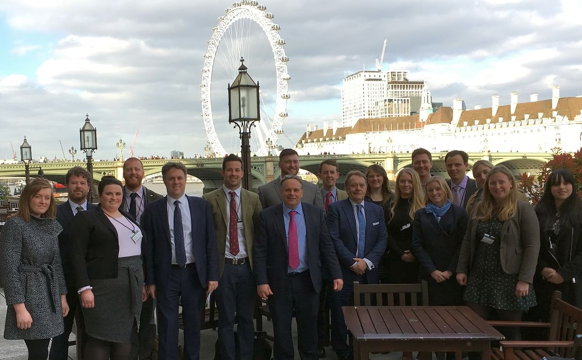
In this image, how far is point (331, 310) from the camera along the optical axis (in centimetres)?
506

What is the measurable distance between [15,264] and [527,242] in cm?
378

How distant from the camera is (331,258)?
4668 millimetres

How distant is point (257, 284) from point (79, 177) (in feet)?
5.91

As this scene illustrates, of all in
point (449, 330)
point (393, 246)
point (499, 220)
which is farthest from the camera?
point (393, 246)

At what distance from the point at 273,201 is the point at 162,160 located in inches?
1574

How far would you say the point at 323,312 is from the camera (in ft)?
17.7

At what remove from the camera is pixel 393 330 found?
3.40 metres

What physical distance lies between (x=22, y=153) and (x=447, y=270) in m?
22.5

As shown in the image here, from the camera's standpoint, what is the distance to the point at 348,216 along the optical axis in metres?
5.03

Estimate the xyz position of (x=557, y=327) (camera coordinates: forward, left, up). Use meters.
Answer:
(3.82, -1.90, -1.05)

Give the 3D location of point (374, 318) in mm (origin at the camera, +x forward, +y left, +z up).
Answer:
(3697, -578, -955)

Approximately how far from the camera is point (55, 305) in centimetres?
387

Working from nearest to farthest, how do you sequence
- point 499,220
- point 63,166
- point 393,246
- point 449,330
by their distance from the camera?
point 449,330
point 499,220
point 393,246
point 63,166

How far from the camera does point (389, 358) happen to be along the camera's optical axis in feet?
15.9

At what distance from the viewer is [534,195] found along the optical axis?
269 inches

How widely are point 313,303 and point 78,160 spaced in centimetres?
4169

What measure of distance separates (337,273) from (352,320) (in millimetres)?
1032

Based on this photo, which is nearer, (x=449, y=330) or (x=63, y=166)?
(x=449, y=330)

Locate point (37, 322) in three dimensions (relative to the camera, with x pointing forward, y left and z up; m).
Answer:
(3.77, 1.79, -1.00)

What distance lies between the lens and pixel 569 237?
4320 mm

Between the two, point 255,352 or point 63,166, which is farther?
point 63,166

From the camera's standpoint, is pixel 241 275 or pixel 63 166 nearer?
pixel 241 275
